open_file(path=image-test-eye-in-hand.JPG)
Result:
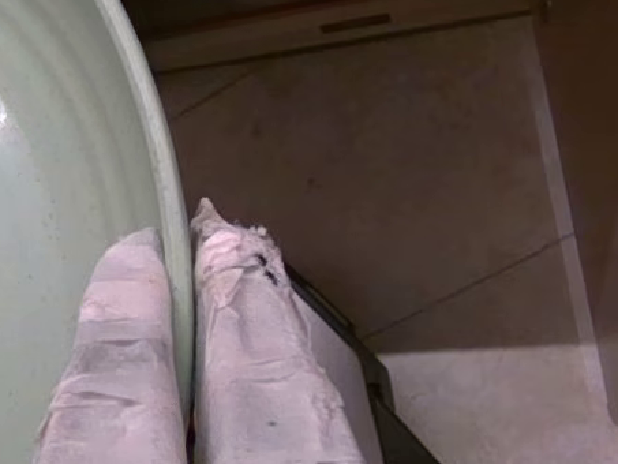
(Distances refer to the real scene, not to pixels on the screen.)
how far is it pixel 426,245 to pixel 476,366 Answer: ~13.8 cm
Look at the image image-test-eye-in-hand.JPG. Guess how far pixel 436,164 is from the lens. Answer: Its depth is about 101.2 cm.
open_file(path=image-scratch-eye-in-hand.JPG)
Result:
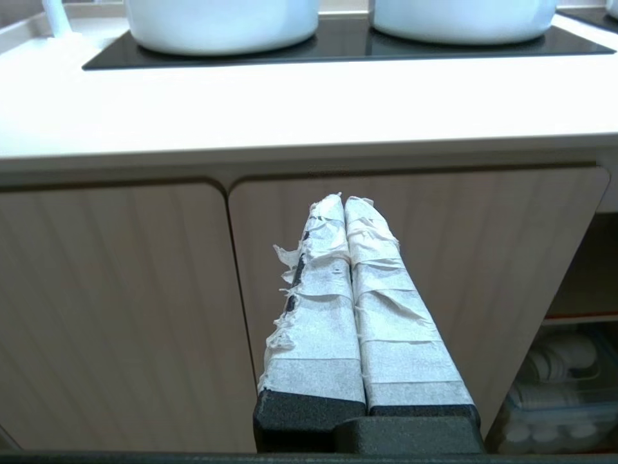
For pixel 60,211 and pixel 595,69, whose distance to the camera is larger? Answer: Pixel 595,69 lies farther out.
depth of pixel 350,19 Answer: Close to 82.9 cm.
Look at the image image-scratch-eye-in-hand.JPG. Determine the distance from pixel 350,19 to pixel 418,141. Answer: It comes to 54.3 cm.
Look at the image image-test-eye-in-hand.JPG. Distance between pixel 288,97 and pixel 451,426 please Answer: Somewhere around 40.8 cm.
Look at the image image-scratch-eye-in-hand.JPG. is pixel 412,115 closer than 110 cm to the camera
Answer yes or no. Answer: yes
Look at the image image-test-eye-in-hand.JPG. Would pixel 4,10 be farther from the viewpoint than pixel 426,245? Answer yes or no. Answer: no
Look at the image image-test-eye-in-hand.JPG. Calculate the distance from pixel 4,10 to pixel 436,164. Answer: They're about 86.7 cm apart.
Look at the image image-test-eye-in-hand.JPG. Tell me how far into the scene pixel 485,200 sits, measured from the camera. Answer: Approximately 100.0 cm.
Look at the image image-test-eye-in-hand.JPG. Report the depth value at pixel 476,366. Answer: Depth: 98.7 cm.
